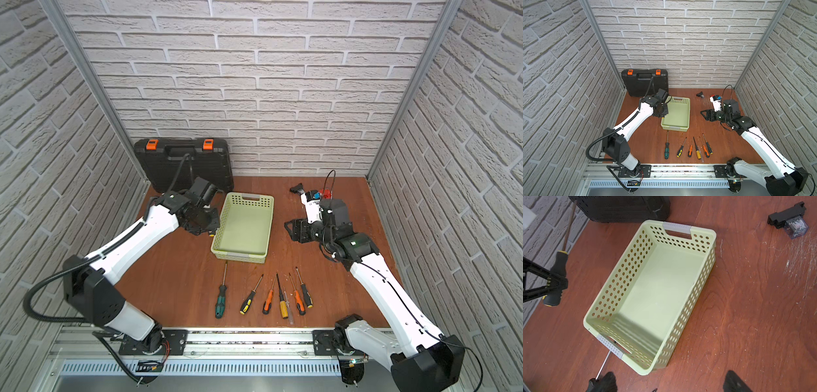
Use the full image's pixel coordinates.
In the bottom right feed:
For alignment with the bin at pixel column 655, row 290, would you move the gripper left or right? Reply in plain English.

To grasp the bin at pixel column 655, row 290, the jaws have to slide left.

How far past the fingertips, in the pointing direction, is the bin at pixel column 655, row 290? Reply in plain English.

The forward distance from the fingertips along the gripper's axis to the bin at pixel column 655, row 290 is 12.4 in.

